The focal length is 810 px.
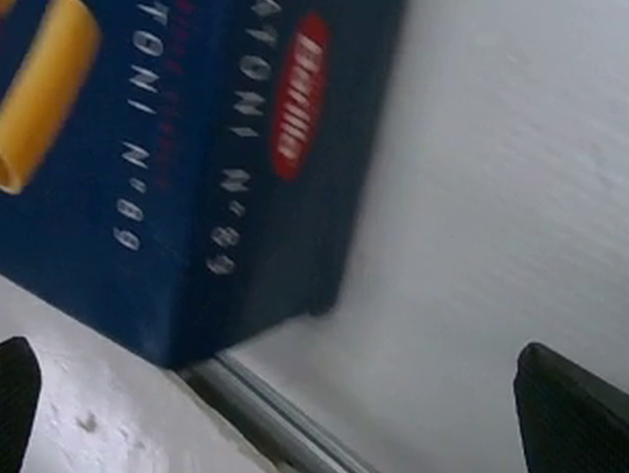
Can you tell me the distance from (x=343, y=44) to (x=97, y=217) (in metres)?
0.076

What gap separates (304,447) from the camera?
27.5cm

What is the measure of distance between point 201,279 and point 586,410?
108 mm

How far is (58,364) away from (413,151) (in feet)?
0.611

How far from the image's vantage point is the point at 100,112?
0.651ft

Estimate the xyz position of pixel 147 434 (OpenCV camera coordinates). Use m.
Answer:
(-0.065, 0.077, 0.310)

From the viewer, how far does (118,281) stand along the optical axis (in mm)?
204

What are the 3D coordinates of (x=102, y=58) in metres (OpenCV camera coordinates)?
(-0.051, -0.043, 0.195)

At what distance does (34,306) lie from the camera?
338 mm

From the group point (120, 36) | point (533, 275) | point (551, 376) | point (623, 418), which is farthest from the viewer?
point (533, 275)

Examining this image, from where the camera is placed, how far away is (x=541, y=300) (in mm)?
217

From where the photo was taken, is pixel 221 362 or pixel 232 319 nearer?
pixel 232 319

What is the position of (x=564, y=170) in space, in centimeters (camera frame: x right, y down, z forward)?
(6.4, -1.7, 20.9)

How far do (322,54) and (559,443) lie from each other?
116 millimetres

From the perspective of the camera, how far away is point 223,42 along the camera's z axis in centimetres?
17.6

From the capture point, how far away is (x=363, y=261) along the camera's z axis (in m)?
0.248

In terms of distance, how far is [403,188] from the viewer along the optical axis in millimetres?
237

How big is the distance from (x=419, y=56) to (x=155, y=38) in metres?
0.079

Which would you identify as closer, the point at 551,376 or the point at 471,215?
the point at 551,376

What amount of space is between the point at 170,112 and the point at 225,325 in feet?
0.186

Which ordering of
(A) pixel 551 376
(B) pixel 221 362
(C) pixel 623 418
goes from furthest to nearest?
1. (B) pixel 221 362
2. (A) pixel 551 376
3. (C) pixel 623 418

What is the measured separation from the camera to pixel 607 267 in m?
0.206

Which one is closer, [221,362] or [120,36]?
[120,36]
